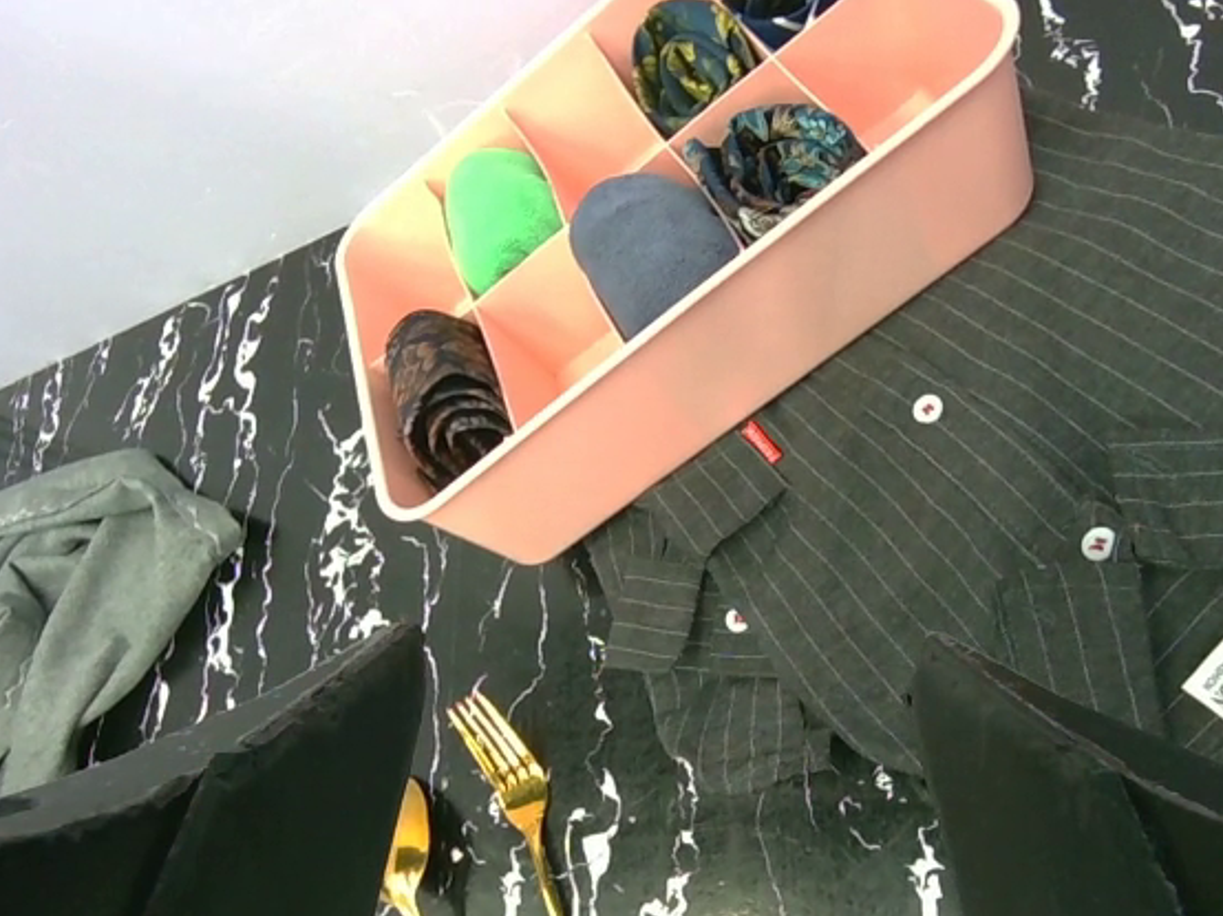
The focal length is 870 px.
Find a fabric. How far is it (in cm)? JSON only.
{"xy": [782, 151], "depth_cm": 36.6}
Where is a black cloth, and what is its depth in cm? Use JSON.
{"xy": [1135, 371], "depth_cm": 29.6}
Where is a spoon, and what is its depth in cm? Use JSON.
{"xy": [405, 868], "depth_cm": 41.4}
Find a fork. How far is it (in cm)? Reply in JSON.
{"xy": [508, 764], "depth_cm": 41.6}
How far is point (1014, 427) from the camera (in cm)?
31.1
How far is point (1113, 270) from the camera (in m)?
0.314
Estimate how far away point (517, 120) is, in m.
0.470
